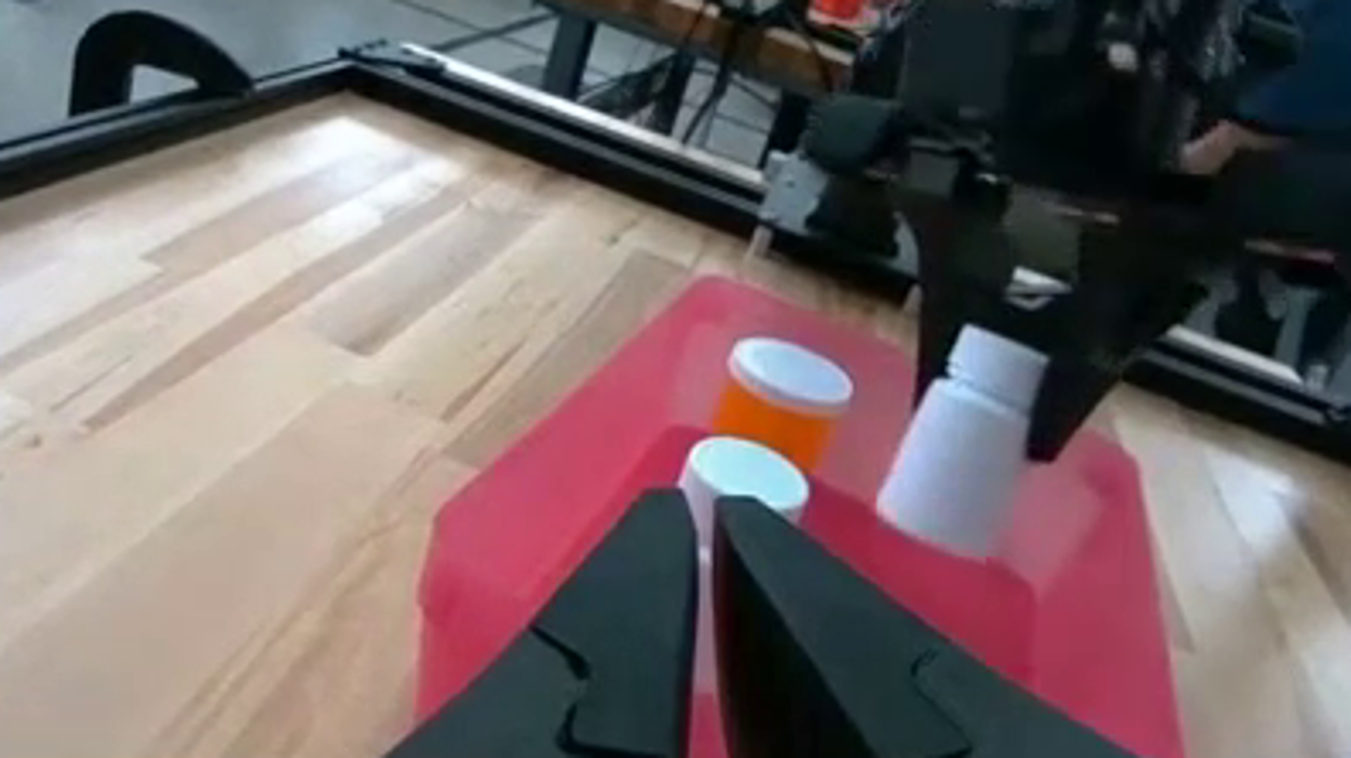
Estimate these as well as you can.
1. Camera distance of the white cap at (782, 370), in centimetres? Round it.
40 centimetres
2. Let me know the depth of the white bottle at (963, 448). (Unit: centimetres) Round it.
35 centimetres
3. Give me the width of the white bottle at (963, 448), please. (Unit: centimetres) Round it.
4 centimetres
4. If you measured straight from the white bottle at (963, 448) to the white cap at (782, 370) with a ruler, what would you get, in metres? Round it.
0.07 metres
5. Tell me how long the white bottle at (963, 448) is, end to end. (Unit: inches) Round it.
3 inches
